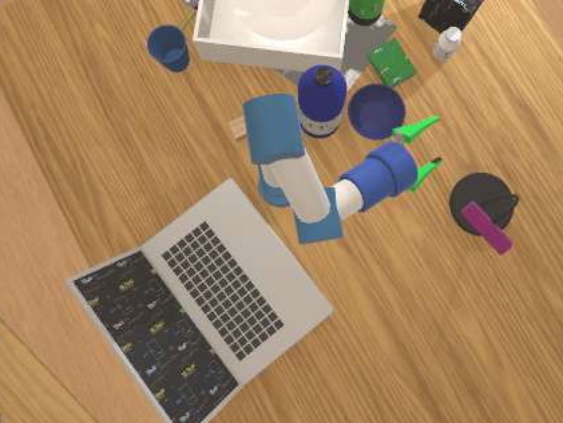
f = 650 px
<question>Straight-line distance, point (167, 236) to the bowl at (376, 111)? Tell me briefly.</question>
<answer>About 1.7 feet apart.</answer>
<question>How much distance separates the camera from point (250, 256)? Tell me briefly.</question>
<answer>Close to 4.4 feet.</answer>
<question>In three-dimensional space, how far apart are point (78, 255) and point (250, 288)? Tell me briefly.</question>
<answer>About 3.2 feet, straight-line.</answer>
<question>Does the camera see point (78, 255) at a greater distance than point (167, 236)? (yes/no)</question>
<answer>Yes.</answer>
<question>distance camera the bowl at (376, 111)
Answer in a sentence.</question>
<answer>The bowl at (376, 111) sits about 4.4 feet away.</answer>
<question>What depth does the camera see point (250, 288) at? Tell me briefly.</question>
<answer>Roughly 4.3 feet from the viewpoint.</answer>
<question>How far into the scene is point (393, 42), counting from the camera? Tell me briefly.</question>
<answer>Somewhere near 4.4 feet.</answer>
